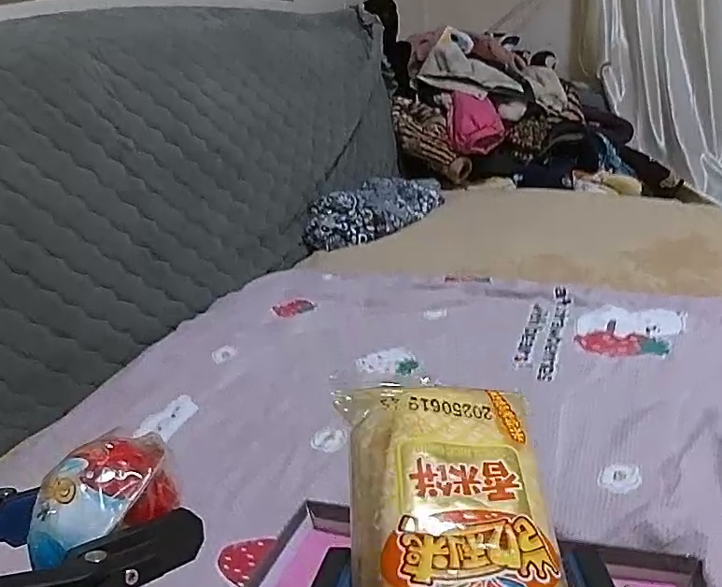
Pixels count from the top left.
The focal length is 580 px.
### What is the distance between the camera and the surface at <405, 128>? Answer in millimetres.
1746 mm

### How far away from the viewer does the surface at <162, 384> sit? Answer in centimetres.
69.4 cm

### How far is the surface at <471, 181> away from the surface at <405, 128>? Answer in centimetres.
26.5 cm

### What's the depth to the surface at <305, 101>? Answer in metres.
1.347 m

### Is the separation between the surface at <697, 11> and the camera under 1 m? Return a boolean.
False

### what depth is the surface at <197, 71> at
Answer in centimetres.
106.2 cm

